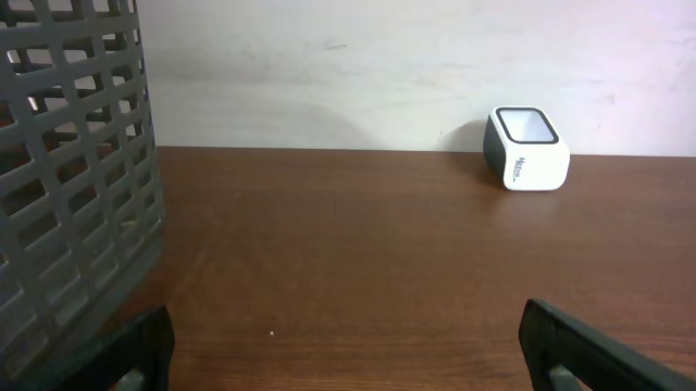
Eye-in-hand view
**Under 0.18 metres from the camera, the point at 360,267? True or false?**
False

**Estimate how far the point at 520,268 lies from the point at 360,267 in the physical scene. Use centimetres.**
16.6 centimetres

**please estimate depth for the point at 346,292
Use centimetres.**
33.5 centimetres

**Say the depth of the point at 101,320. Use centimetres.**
28.4 centimetres

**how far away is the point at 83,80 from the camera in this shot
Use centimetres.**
24.2 centimetres

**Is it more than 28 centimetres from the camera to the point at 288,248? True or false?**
True

